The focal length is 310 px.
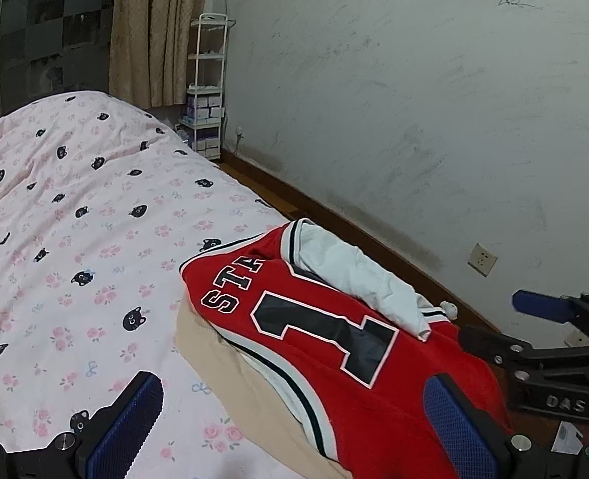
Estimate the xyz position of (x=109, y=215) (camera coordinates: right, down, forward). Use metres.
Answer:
(-0.299, -0.049, 0.440)

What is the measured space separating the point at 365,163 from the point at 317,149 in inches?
11.12

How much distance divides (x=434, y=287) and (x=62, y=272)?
1185 mm

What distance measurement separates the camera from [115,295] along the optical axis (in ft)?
1.027

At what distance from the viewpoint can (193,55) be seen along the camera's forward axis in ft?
5.317

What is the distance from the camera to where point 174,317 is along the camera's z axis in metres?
0.298

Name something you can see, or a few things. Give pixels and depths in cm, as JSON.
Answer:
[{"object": "bed", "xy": [36, 249], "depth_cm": 36.0}, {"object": "beige cloth", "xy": [238, 390], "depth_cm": 22.6}, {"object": "red jersey", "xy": [339, 374], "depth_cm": 21.7}]

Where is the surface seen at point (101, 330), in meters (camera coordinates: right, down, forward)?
(-0.204, 0.089, 0.270)

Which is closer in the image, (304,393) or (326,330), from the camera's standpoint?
(304,393)

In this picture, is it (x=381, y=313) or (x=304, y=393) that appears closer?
(x=304, y=393)

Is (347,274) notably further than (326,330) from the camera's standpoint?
Yes

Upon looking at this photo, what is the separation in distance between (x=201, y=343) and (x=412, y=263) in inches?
43.38

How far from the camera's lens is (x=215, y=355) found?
0.835 ft

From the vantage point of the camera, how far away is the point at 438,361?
0.232 m

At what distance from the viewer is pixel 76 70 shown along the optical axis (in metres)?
1.464

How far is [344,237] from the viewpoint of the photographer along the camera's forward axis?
142.4cm

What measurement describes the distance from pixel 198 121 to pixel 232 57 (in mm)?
475

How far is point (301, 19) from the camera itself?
1.202 m
